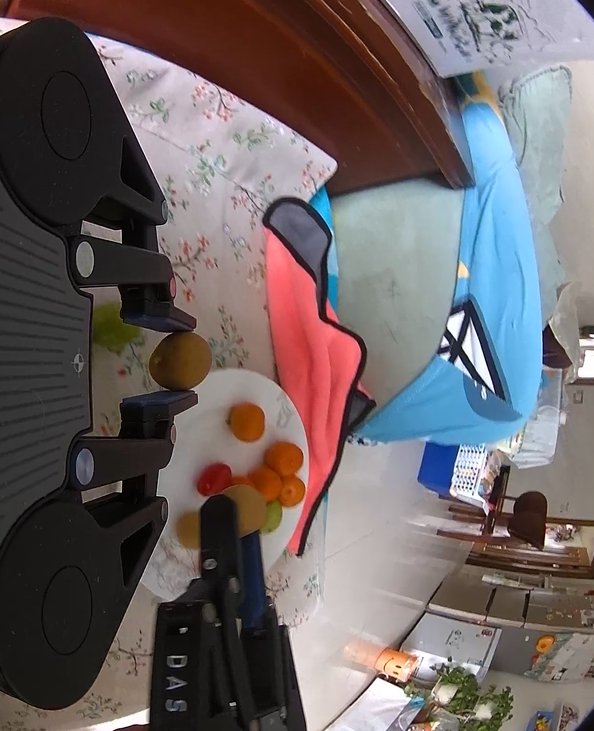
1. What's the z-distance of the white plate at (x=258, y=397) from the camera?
I'd estimate 29.8 centimeters.
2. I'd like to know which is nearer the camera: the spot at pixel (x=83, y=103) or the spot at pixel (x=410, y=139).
Closer: the spot at pixel (x=83, y=103)
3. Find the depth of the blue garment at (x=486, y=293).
Roughly 32.7 centimeters.
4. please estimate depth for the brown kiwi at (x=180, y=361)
The camera is 13.5 centimeters from the brown kiwi at (x=180, y=361).
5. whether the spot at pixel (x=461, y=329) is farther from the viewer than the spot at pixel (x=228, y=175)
Yes.
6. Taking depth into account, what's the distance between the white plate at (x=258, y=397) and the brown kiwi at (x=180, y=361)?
They're about 16.6 centimeters apart.
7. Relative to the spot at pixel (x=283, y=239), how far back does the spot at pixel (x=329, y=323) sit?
About 7.3 centimeters further away.
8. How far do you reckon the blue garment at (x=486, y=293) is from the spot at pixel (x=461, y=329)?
About 4.8 centimeters, straight-line.
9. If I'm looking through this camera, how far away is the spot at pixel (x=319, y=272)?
I'd say 34.3 centimeters.
